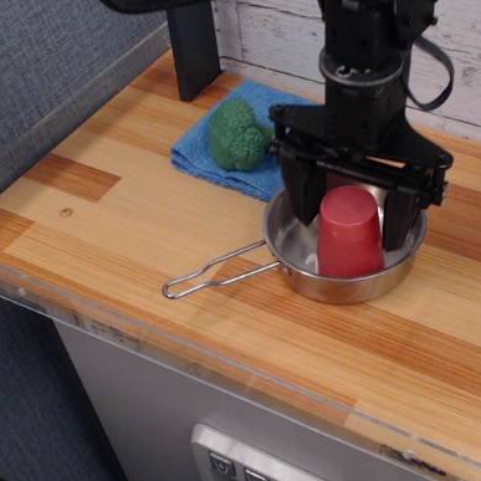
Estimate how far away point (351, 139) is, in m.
0.379
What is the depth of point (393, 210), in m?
0.395
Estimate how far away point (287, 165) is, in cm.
40.7
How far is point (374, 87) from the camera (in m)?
0.347
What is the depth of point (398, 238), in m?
0.409
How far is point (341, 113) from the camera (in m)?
0.371
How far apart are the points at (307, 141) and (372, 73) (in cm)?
7.3
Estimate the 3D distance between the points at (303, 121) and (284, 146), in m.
0.018
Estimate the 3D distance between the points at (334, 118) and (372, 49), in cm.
4.9
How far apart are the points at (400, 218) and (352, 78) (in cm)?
8.5
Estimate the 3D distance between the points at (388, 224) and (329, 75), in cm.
9.3
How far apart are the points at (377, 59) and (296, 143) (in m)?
0.082
